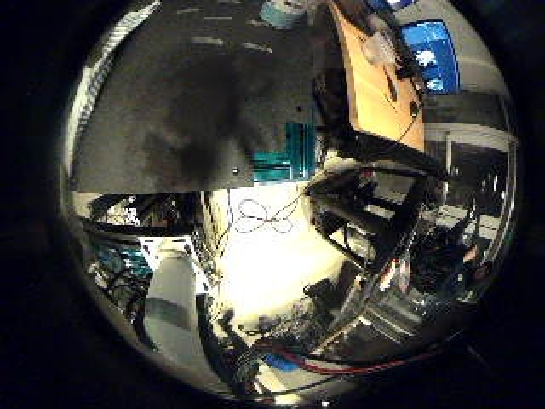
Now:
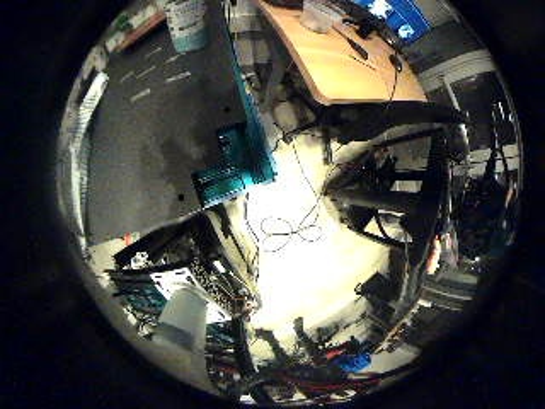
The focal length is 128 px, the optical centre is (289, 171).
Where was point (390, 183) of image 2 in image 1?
[364, 203]
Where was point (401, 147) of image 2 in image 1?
[384, 176]
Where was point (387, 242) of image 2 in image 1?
[348, 253]
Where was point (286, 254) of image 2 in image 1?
[255, 239]
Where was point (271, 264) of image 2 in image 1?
[239, 245]
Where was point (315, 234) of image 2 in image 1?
[286, 227]
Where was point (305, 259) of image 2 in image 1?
[269, 248]
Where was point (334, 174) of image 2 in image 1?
[320, 179]
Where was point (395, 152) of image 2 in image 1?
[377, 179]
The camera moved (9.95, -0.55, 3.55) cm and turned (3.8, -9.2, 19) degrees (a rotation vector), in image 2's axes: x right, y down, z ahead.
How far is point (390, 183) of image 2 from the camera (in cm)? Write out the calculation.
Same point in image 1: (364, 203)
Lens distortion: too large to triangulate
Depth ~ 112.3 cm
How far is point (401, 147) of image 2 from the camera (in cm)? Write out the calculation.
Same point in image 1: (384, 176)
Lens distortion: too large to triangulate
Depth ~ 141.7 cm
